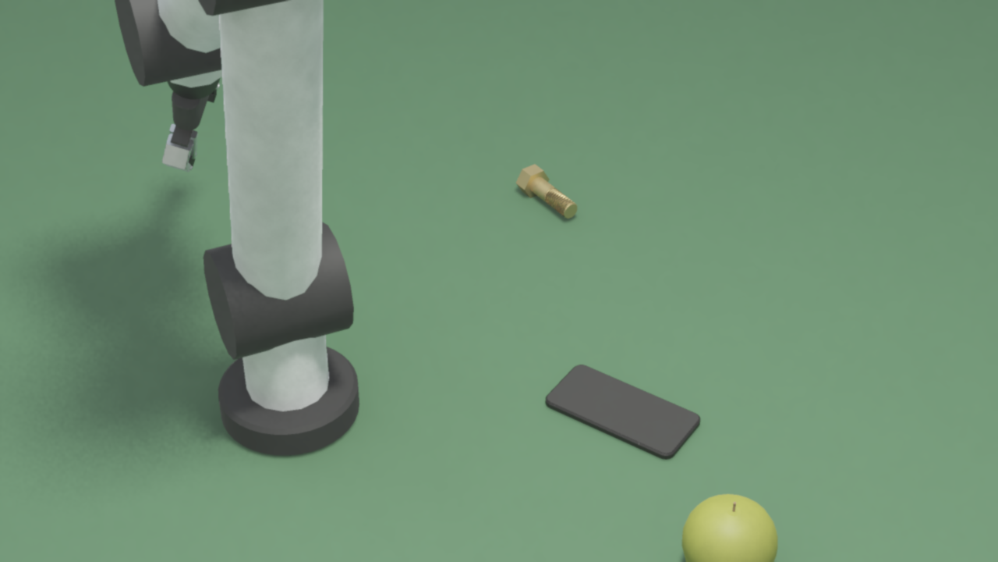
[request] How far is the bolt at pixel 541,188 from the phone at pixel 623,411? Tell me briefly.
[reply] I'd say 0.36 metres.
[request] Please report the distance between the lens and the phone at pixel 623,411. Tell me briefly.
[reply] The phone at pixel 623,411 sits about 1.57 metres away.
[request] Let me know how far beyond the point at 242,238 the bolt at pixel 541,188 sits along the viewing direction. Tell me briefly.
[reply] Approximately 0.45 metres.
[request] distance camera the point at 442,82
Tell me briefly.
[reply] The point at 442,82 sits about 2.06 metres away.
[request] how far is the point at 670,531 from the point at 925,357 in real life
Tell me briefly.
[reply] That's roughly 0.37 metres.
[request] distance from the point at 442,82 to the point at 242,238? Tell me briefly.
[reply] Straight line: 0.72 metres.
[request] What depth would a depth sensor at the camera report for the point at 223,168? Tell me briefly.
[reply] It's about 1.91 metres away.
